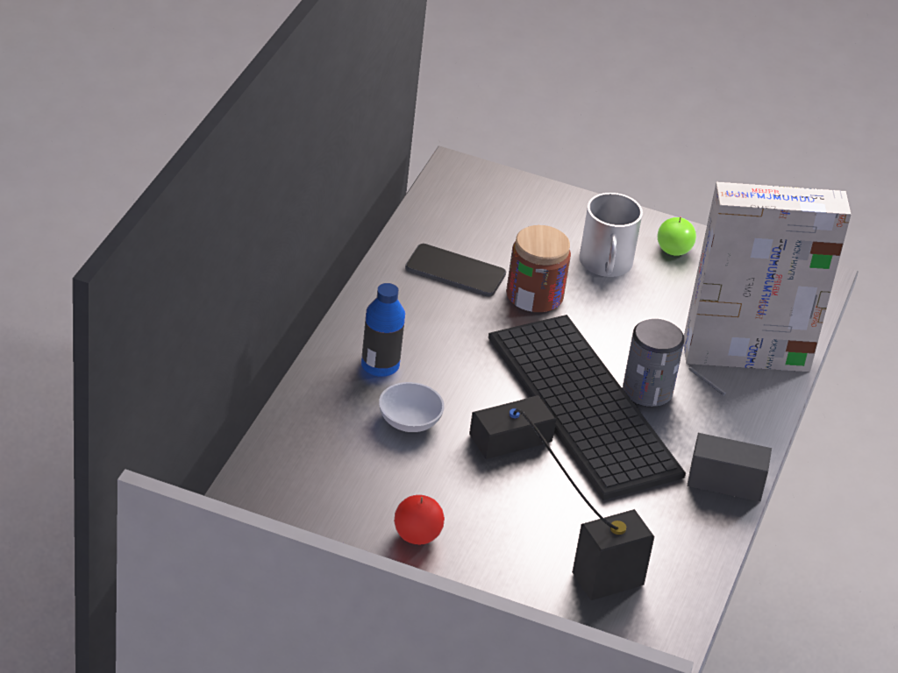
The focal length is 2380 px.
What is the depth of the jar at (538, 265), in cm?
350.2
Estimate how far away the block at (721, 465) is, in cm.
318.4
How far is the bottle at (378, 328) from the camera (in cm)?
338.2
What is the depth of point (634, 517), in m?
3.085
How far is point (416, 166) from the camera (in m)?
4.847
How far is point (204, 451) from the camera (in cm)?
329.0
